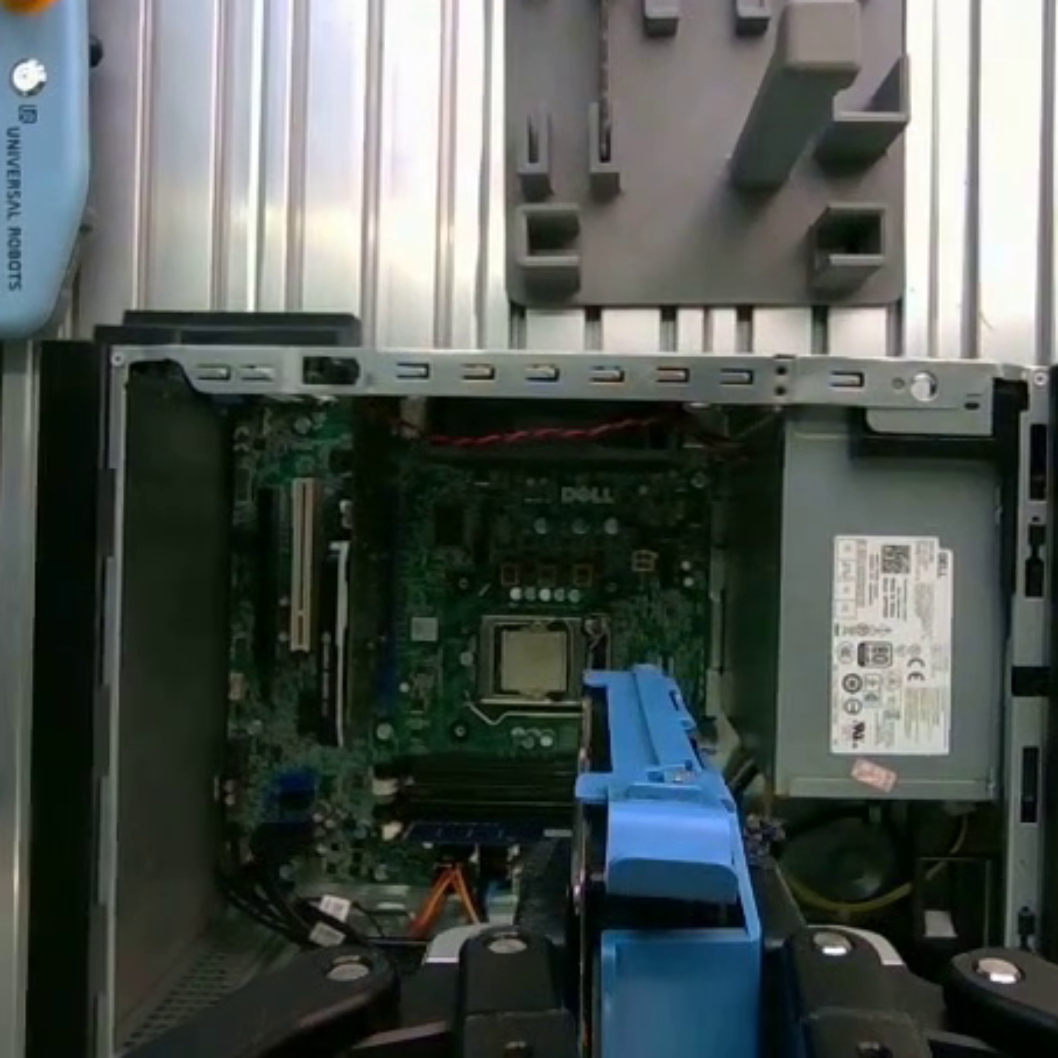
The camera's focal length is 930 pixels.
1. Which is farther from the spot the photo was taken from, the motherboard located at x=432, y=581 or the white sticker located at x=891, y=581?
The motherboard.
